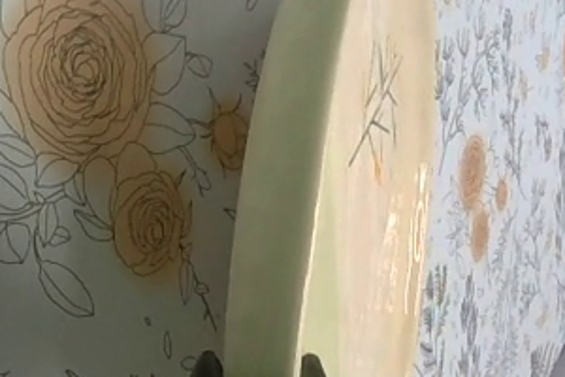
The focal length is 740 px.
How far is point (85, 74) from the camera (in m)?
0.166
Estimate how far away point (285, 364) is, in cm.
11.4
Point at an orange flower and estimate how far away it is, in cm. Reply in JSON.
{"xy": [149, 213], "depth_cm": 18.9}
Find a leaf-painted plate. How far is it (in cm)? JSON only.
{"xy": [358, 304], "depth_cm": 26.9}
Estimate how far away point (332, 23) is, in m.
0.123
